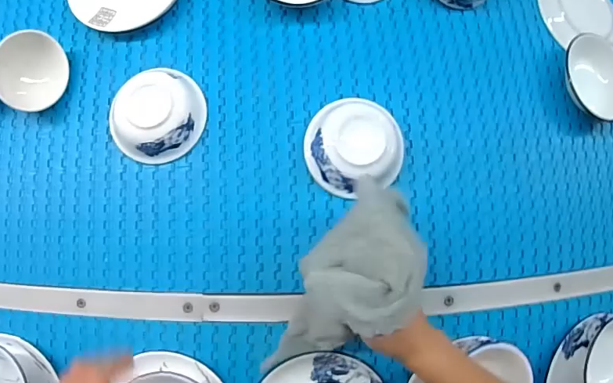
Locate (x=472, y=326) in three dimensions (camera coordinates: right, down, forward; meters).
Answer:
(0.198, 0.154, 0.527)

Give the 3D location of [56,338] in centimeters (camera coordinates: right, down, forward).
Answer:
(-28.7, 18.1, 50.1)

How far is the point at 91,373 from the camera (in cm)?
34.9

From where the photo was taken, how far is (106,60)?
553 millimetres

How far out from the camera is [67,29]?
1.825 ft

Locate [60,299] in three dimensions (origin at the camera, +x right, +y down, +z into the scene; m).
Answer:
(-0.283, 0.132, 0.509)

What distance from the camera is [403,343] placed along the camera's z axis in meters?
0.38

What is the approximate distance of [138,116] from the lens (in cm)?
49.5

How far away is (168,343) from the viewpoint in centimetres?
50.9

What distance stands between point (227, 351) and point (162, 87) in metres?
0.30

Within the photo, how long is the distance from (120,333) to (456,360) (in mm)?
361

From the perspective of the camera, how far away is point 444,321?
52.7 centimetres

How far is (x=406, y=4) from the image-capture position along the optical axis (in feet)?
1.91

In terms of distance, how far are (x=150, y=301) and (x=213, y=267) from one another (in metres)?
0.08

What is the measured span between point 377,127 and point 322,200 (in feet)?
0.33

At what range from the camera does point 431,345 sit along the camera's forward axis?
0.39 m
